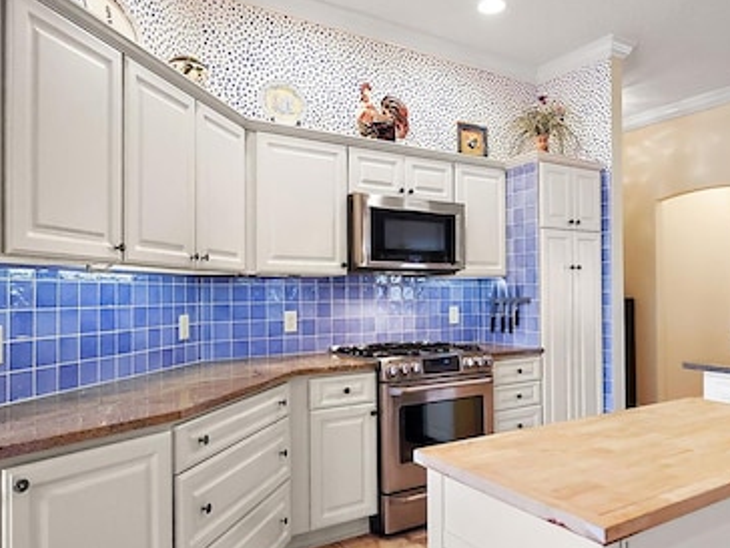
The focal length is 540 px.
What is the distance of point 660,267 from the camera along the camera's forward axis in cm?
491

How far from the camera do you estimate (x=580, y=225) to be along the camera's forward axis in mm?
3563

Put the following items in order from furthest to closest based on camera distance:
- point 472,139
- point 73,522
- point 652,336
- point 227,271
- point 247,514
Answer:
1. point 652,336
2. point 472,139
3. point 227,271
4. point 247,514
5. point 73,522

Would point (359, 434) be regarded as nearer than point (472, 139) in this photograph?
Yes

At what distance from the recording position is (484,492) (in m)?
1.10

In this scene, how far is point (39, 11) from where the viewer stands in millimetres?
1686

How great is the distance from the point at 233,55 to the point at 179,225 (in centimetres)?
136

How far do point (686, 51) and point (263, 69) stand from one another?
299 cm

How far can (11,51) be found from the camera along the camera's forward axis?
1601 millimetres

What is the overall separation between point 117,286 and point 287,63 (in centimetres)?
173

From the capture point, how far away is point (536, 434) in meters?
1.40

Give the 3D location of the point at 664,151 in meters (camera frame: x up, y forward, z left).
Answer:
(1.15, 4.92, -2.85)

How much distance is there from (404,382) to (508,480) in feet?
5.93

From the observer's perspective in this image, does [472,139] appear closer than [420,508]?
No

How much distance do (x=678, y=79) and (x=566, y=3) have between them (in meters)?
1.67

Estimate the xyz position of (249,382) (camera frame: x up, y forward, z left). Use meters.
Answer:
(-0.46, 2.28, 0.47)

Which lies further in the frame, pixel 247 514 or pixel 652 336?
pixel 652 336

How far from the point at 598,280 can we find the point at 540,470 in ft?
9.40

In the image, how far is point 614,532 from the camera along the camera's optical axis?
0.83 metres

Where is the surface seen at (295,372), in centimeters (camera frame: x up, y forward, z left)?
(-47, 260, 32)

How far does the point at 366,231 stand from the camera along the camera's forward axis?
3.14m

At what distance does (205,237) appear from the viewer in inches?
100

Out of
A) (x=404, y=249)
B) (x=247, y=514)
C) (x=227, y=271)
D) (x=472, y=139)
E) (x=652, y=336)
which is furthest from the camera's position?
(x=652, y=336)
